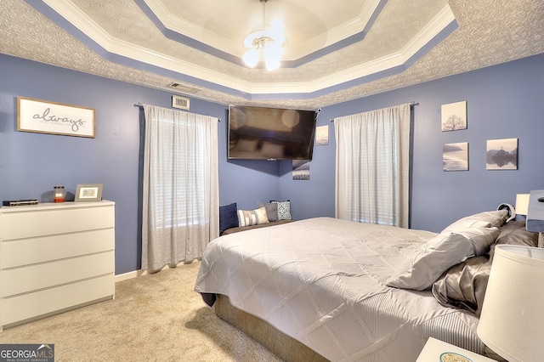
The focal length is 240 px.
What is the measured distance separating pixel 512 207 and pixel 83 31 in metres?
4.37

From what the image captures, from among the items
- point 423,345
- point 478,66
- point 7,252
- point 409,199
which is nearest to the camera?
point 423,345

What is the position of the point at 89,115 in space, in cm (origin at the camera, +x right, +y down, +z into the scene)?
(-215, -78, 288)

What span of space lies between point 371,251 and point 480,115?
7.11ft

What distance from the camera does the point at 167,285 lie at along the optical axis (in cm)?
296

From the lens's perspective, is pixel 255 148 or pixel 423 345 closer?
pixel 423 345

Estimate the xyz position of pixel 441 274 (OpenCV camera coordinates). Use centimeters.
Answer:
(89, 49, 128)

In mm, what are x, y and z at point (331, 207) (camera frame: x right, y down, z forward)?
(1045, 467, 4254)

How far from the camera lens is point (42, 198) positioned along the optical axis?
2.61 meters

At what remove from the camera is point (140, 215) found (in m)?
3.29

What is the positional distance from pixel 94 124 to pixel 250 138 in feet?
7.19

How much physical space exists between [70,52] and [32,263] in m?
2.03

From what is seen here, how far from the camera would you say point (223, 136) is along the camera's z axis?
13.7 feet

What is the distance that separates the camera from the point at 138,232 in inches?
129

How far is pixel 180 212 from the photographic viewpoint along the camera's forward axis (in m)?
3.60

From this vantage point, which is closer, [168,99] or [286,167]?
[168,99]

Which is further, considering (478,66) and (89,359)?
(478,66)

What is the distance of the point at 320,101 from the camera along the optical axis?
409cm

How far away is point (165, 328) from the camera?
2.09 m

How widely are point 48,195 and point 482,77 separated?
4.96 meters

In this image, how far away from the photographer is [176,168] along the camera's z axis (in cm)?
353

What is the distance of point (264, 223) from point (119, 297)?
224cm

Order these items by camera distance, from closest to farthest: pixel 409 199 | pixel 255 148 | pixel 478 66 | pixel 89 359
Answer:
pixel 89 359
pixel 478 66
pixel 409 199
pixel 255 148
